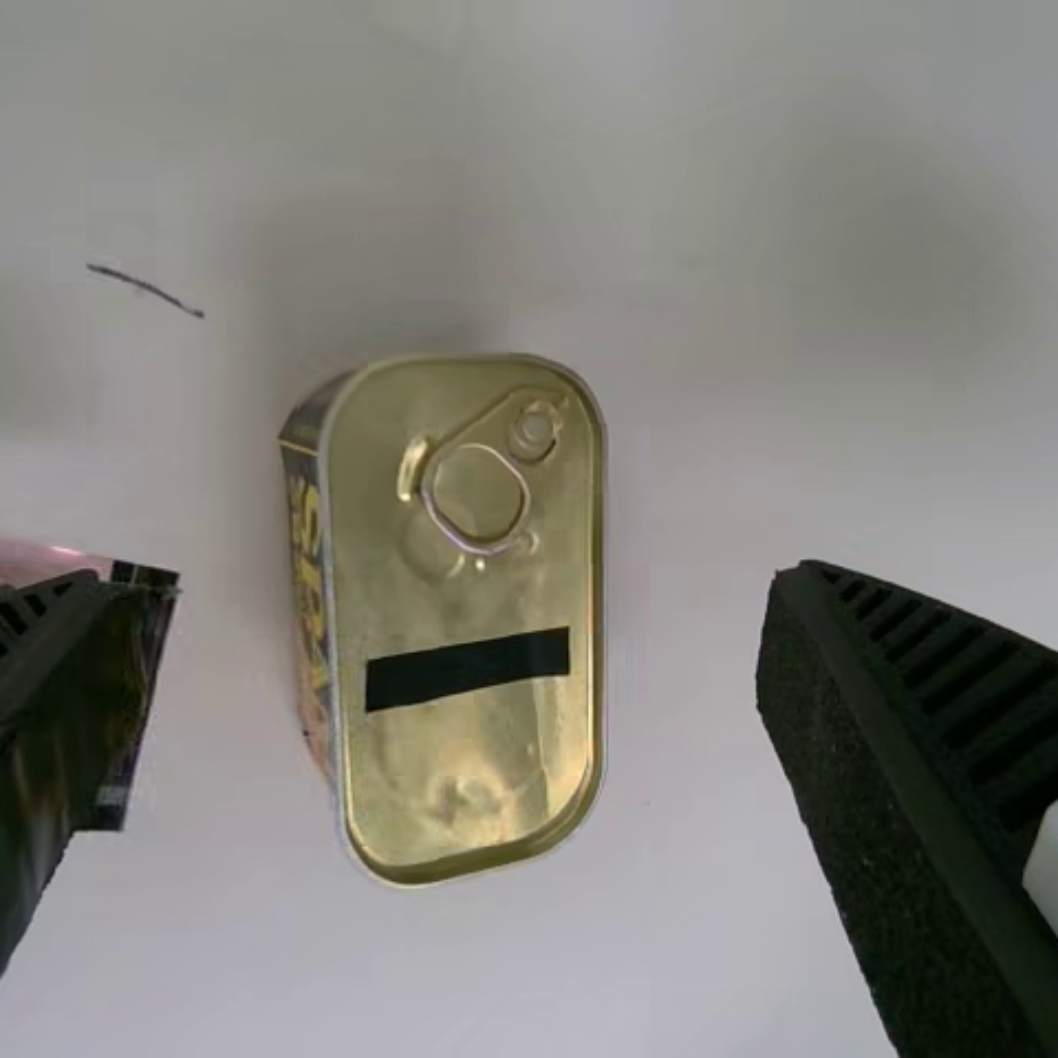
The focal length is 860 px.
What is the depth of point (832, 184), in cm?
22.6
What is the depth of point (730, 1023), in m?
0.26
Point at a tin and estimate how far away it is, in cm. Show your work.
Pixel: (444, 472)
Edges: (436, 358), (471, 871)
Span in the image = √((471 - 436)² + (871 - 358)²) = 514 px
Physical span ≈ 9.3 cm
Distance = focal length × physical span / span in the image = 860 × 9.3 / 514 = 15.6 cm
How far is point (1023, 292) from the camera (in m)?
0.26
